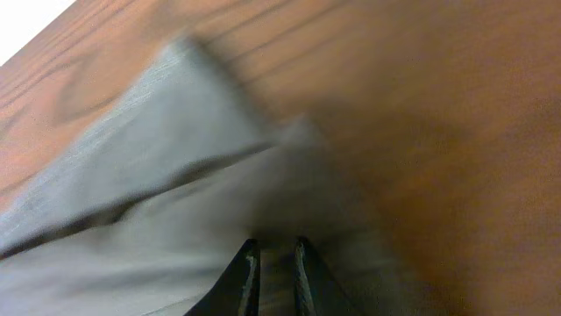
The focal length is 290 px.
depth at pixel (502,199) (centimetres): 8.7
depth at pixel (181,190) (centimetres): 13.7
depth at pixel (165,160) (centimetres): 14.5
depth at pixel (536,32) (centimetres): 9.4
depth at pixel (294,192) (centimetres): 11.5
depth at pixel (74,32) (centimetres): 20.4
